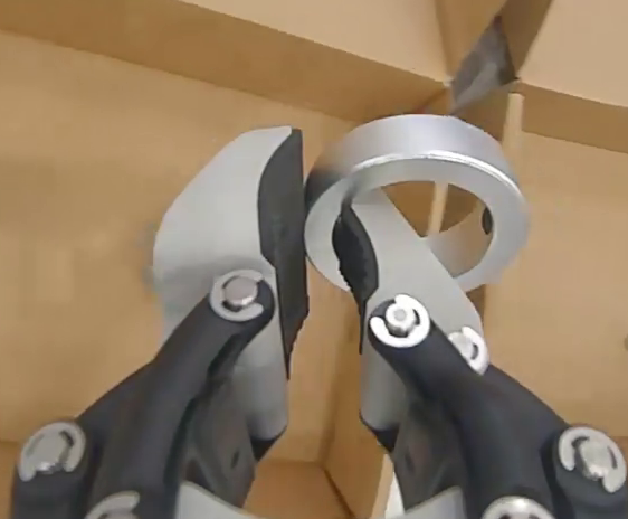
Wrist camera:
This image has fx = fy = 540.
* **camera range to the point at [72, 227] (centimetres):** 27.4
* **distance between the point at [478, 432] and the point at [155, 87] (centimetres):** 25.7
* **camera range to the point at [155, 87] (centimetres):** 27.8
* **the point at [72, 227] → the point at [400, 395] length (centimetres):** 23.4
* **3D distance between the point at [436, 111] and the point at [269, 188] (centimetres):** 18.3
* **closest between the point at [188, 218] and the point at [436, 111]:** point at [188, 218]
* **further back: the point at [400, 395] or the point at [269, 188]:** point at [269, 188]
* **the point at [478, 432] camera range (centimetres):** 7.5
